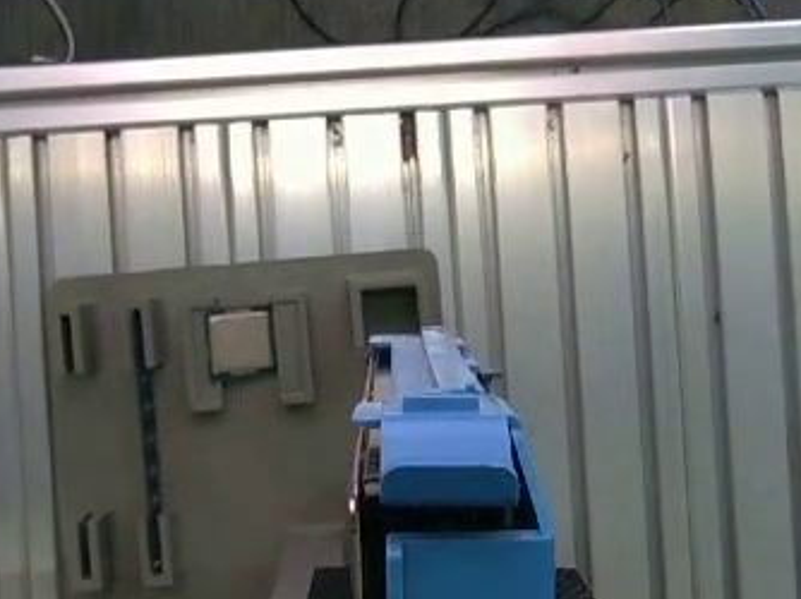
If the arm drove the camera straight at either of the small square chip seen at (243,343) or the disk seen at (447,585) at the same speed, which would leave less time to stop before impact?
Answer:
the disk
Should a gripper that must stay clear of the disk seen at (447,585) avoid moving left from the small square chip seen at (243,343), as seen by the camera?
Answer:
no
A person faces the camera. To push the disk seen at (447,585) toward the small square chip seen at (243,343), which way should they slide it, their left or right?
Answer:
right
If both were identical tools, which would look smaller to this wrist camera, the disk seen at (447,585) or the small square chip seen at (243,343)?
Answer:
the small square chip
